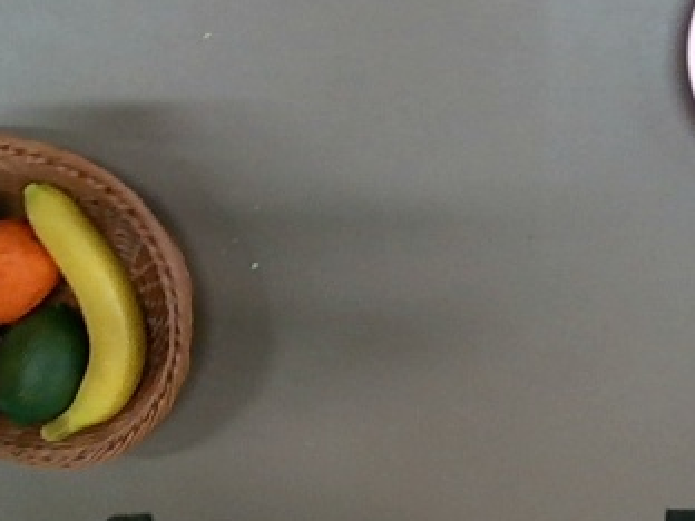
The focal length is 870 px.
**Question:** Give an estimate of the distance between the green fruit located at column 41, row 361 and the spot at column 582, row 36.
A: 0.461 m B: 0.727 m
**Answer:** A

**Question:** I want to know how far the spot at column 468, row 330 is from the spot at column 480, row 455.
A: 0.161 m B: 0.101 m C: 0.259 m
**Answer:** B

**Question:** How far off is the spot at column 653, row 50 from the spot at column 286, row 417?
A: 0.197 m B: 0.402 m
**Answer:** B

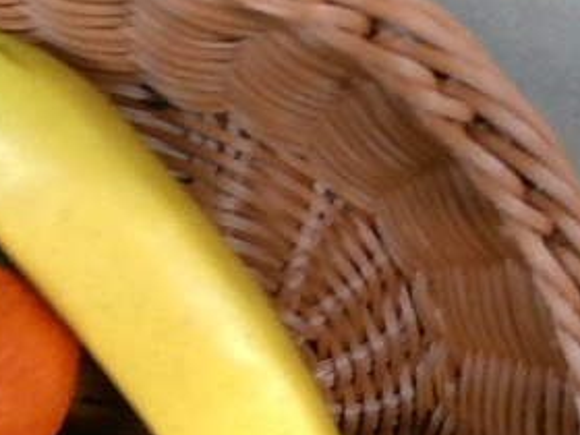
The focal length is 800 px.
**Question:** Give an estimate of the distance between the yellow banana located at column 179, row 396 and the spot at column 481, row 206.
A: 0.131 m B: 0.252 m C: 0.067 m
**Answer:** C

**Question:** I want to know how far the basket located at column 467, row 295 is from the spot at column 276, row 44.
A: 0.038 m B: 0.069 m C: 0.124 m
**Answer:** B

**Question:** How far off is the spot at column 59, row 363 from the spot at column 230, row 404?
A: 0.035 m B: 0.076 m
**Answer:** A

